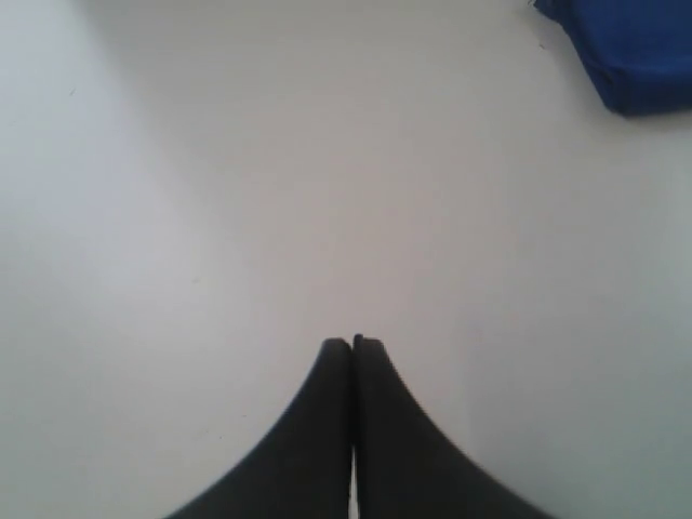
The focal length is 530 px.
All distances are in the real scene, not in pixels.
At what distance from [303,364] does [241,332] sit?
37 millimetres

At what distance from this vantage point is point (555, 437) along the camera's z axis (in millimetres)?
202

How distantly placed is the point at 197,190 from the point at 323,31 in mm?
193

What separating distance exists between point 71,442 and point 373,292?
148 millimetres

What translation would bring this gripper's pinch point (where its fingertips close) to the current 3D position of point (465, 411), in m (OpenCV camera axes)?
(0.047, 0.038, 0.094)

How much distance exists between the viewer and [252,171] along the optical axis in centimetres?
33.5

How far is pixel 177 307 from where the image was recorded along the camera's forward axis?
27.2 cm

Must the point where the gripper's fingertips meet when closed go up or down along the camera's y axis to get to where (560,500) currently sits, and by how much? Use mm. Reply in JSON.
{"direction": "down", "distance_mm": 61}

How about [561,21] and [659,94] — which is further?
[561,21]

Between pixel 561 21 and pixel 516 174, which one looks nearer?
pixel 516 174

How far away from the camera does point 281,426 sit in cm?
8.1

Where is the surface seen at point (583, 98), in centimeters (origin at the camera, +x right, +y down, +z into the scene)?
(14.6, -8.4, 32.9)

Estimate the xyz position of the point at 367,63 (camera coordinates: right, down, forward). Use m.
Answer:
(0.017, -0.128, 0.397)

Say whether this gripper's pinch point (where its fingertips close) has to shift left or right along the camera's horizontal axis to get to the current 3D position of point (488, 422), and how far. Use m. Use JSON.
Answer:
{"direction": "right", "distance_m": 0.055}

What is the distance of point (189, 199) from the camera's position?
1.070 feet

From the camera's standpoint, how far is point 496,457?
20.1 centimetres

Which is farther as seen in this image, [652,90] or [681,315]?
[652,90]

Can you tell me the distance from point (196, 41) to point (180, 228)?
0.225m

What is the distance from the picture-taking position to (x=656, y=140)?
294mm

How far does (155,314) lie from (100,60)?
297 millimetres

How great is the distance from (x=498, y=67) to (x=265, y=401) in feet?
0.881

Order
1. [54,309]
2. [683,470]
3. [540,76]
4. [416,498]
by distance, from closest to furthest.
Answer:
[416,498] < [683,470] < [54,309] < [540,76]

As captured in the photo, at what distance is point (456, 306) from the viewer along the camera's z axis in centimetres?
24.6

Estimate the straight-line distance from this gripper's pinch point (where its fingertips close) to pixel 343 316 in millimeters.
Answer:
132

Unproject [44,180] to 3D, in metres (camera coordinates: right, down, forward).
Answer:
(-0.201, -0.037, 0.361)

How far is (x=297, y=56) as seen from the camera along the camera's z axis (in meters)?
0.420

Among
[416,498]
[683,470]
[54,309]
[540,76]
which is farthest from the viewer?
[540,76]
